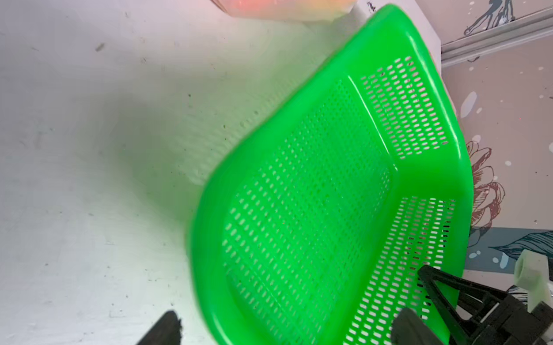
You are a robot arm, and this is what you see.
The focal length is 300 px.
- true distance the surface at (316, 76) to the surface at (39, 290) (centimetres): 21.2
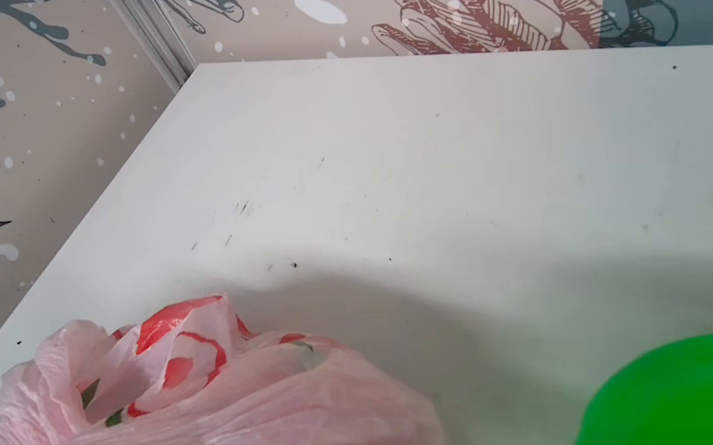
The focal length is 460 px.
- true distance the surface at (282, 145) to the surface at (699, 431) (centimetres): 39.8
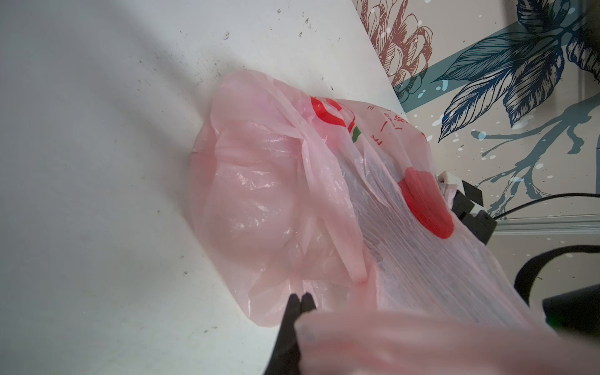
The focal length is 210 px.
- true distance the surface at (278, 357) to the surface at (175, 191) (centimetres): 13.3
